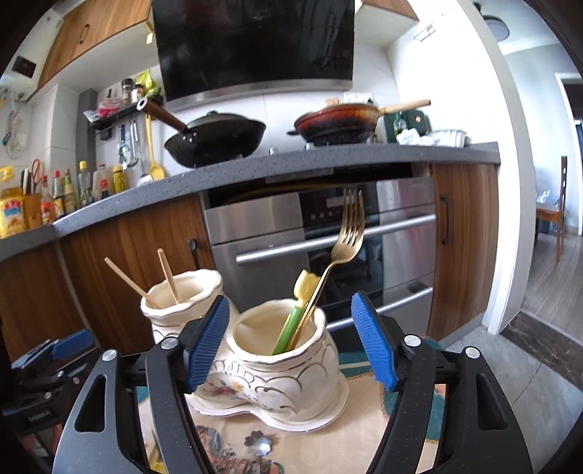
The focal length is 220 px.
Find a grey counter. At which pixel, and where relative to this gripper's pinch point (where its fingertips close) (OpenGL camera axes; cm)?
(328,160), offset (7.3, 19.8, -30.2)

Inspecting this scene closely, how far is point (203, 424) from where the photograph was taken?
17.3 centimetres

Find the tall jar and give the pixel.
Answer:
(185, 297)

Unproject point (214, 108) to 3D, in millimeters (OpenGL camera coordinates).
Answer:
(-364, 620, -878)

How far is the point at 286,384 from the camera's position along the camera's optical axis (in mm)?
136

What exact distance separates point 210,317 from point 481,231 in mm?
897

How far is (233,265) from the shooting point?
468 mm

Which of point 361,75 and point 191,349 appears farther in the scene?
point 361,75

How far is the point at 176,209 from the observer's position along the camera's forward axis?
422 mm

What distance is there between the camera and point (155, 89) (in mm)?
701

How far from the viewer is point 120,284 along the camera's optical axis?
426 mm

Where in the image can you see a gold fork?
(346, 248)

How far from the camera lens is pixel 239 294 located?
484 millimetres

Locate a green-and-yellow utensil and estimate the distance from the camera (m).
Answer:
(295, 314), 0.188 m

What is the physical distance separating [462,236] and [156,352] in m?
0.806

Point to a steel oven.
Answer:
(364, 237)

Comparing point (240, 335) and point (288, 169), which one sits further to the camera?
point (288, 169)

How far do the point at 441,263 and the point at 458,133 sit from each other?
532mm

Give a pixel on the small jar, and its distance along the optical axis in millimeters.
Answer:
(291, 386), 136 millimeters

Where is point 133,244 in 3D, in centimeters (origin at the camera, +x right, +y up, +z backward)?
(-35.7, -0.7, -41.5)

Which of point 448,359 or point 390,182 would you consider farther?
point 390,182

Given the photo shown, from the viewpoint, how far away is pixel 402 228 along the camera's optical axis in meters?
0.482

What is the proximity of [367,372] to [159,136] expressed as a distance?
114.1 centimetres
